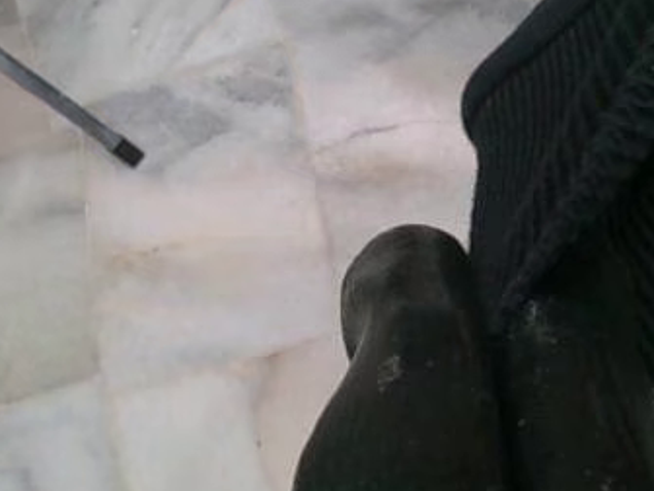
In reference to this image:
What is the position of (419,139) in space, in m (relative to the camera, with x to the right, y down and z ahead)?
(0.097, -0.111, 0.819)

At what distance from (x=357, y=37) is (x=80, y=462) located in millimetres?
534

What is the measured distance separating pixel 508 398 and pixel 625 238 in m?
0.032

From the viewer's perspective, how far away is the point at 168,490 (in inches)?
31.92

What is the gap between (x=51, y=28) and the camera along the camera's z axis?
3.241 ft

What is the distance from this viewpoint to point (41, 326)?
895mm

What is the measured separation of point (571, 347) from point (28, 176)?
0.954m

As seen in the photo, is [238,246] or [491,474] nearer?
[491,474]

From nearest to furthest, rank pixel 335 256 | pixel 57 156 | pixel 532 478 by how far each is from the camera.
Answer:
pixel 532 478
pixel 335 256
pixel 57 156

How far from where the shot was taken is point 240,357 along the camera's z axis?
2.690 ft

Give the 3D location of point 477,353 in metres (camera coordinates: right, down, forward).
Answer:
(0.013, 0.009, 0.068)

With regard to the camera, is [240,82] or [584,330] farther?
[240,82]

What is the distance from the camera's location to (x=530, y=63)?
104 millimetres

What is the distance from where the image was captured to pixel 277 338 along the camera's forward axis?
81.3 cm

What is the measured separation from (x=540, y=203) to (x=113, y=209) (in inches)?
34.02

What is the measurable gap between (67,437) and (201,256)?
23.2 cm

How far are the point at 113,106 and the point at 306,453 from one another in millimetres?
918

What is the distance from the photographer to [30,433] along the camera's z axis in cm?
87.1

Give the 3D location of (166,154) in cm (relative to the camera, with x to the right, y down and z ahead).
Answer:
(-17.6, -10.1, 90.1)

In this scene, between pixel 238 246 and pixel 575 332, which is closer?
pixel 575 332

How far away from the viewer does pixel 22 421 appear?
87.8 centimetres

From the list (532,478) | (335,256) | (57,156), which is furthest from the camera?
(57,156)

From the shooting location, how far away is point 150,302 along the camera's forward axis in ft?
2.833
